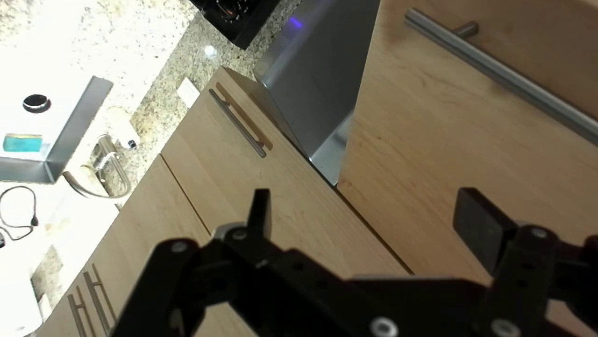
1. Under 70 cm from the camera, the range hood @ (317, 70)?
Yes
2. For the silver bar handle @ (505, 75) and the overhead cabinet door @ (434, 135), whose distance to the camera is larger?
The overhead cabinet door
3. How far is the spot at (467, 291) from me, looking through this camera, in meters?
Approx. 0.09 m
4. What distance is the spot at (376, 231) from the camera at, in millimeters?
Approx. 526 mm
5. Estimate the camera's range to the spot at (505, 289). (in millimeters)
Approx. 82 mm
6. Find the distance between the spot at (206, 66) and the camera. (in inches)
Approx. 46 in
